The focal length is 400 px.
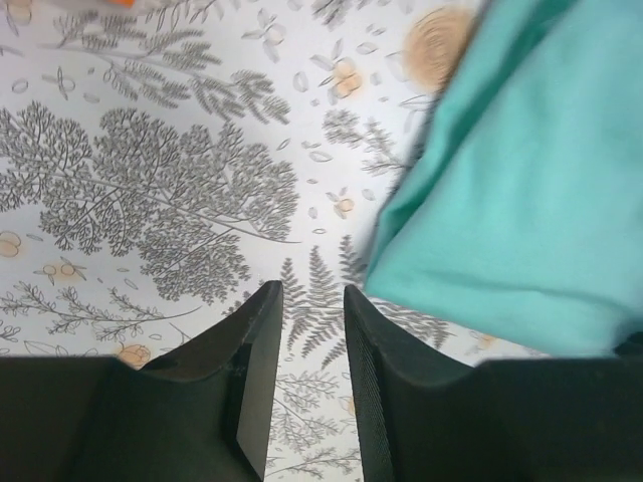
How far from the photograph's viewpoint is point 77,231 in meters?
0.21

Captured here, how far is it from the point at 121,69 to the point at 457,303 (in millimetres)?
219

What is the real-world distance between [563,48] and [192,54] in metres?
0.17

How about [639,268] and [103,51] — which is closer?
[103,51]

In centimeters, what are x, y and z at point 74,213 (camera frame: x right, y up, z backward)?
(-12.4, 1.6, -20.2)

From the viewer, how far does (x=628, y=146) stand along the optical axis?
0.683 ft

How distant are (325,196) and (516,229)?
0.11 m

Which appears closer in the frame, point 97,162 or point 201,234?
point 97,162

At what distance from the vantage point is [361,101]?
0.667 feet

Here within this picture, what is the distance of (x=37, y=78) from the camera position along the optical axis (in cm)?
17.5

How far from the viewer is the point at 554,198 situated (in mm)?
215

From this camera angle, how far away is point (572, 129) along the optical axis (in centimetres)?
19.6

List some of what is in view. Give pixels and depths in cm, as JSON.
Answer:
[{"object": "teal shirt", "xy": [522, 181], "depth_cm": 20.2}]

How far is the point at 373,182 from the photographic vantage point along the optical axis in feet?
0.73

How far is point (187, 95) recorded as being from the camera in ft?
0.62

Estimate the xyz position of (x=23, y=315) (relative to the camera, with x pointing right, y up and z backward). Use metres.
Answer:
(-0.165, -0.040, -0.221)

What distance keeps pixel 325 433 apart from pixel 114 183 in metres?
0.23

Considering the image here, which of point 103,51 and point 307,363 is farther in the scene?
point 307,363
